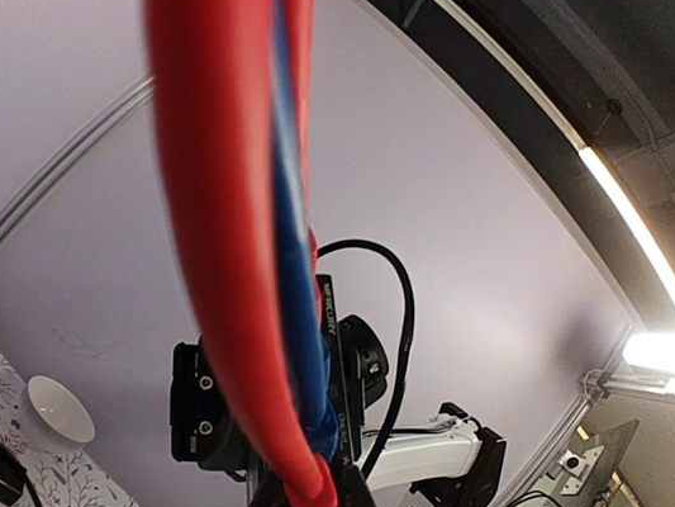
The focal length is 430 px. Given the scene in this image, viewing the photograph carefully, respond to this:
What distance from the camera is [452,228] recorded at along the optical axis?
788mm

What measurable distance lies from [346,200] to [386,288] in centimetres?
16.8

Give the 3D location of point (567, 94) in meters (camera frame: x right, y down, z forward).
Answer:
(1.368, -0.937, 2.193)

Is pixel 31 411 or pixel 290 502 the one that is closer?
pixel 290 502

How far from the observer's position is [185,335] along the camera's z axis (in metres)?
0.662

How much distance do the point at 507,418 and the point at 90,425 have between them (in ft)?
2.390

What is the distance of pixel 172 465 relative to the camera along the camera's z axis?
0.627 meters

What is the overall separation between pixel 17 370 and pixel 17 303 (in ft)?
0.391

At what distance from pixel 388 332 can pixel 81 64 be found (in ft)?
2.155

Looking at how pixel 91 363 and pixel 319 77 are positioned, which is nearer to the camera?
pixel 91 363

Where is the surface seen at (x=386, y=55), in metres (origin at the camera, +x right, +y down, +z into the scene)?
(0.104, -0.404, 0.817)

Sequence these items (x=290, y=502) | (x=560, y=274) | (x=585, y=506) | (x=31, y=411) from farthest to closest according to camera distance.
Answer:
(x=560, y=274) > (x=585, y=506) > (x=31, y=411) > (x=290, y=502)

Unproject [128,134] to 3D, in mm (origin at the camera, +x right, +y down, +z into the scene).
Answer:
(-368, -213, 684)

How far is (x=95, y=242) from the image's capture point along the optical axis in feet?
2.130

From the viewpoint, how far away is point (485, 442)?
0.422 meters

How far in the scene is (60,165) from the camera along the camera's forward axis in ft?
2.063

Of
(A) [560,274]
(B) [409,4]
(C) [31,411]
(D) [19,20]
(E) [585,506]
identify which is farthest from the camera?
(B) [409,4]

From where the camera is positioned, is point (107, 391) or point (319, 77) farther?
point (319, 77)

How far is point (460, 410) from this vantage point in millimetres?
460

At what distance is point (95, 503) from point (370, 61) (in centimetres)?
89.7

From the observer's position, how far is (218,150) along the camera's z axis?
0.133 ft

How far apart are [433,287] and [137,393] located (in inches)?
21.49

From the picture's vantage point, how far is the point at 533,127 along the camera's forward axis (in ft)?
7.704
